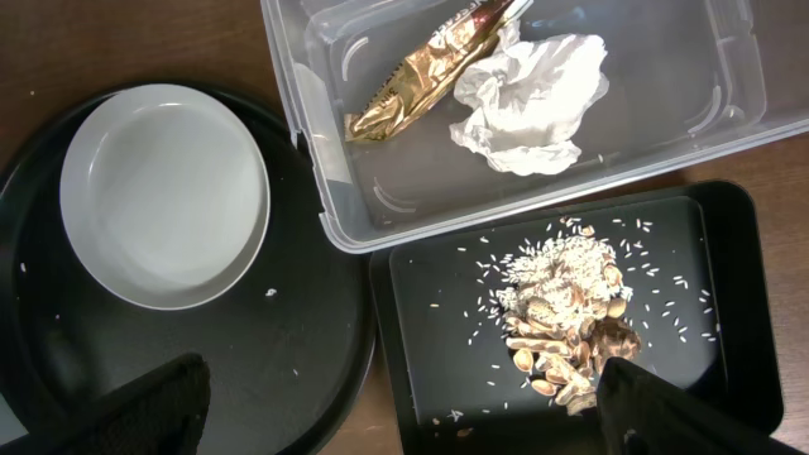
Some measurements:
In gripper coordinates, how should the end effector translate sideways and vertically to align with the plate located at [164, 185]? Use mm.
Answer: left 208, then down 44
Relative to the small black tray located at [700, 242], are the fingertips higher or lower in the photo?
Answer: lower
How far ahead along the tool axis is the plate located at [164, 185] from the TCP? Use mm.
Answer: 266
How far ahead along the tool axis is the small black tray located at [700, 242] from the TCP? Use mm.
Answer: 213
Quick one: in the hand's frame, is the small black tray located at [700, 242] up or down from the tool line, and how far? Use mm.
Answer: down 71
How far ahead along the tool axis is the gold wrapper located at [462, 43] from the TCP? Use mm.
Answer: 260
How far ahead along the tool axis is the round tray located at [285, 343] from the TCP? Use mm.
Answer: 208
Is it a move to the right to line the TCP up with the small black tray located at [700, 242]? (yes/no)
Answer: yes
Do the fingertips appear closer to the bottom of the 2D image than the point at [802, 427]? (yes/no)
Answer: no
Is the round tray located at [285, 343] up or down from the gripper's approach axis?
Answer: down
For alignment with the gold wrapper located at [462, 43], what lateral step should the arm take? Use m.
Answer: right 0.04
